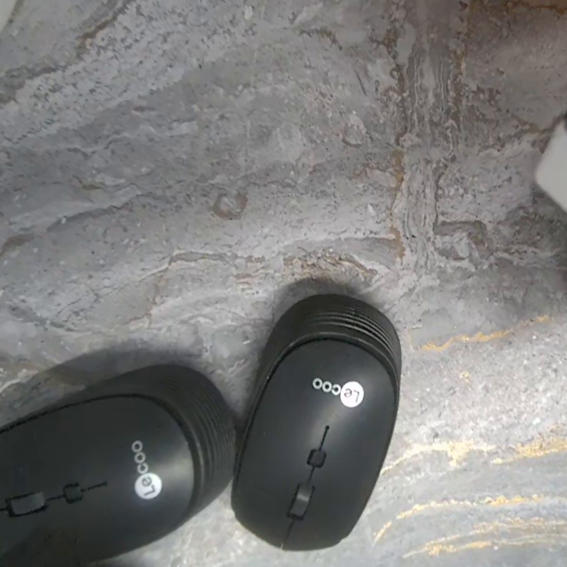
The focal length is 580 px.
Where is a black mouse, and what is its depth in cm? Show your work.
Pixel: (327, 380)
Opposite edges: (289, 549), (351, 298)
Size in the image = sqrt((351 - 289)**2 + (549 - 298)**2) = 259 px
Real size ~ 9.8 cm
Distance = focal length * real size / size in the image = 580 * 9.8 / 259 = 21.9 cm
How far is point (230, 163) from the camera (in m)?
0.24
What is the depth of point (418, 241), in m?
0.26
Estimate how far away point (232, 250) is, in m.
0.24
